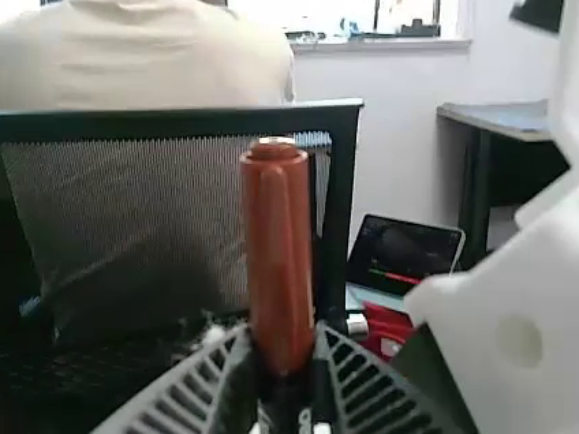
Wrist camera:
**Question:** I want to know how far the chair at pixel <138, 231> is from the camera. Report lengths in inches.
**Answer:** 28.8 in

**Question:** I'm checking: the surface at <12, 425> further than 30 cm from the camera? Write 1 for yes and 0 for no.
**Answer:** 1

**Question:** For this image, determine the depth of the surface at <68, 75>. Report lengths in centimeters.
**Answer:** 75.4 cm

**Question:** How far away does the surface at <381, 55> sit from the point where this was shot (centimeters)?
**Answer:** 223.4 cm

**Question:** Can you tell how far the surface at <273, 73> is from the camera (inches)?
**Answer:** 32.4 in

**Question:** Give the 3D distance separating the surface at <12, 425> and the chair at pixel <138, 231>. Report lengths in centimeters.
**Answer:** 28.3 cm

